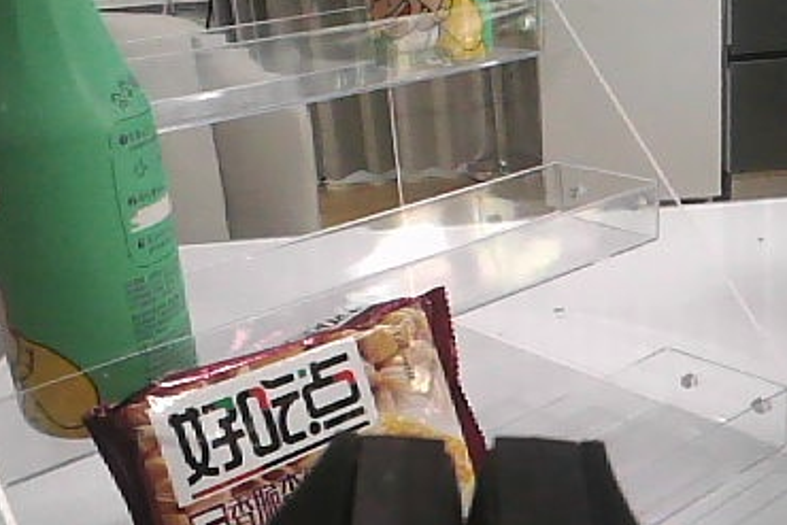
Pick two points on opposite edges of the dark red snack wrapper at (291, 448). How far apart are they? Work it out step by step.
Actual size ≈ 13.0 cm
Edge pixels: (126, 505), (462, 391)
Size in pixels = sqrt((462 - 126)^2 + (505 - 391)^2) = 355 px
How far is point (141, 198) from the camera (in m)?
0.36
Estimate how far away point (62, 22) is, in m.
0.34
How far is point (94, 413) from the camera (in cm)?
34.2
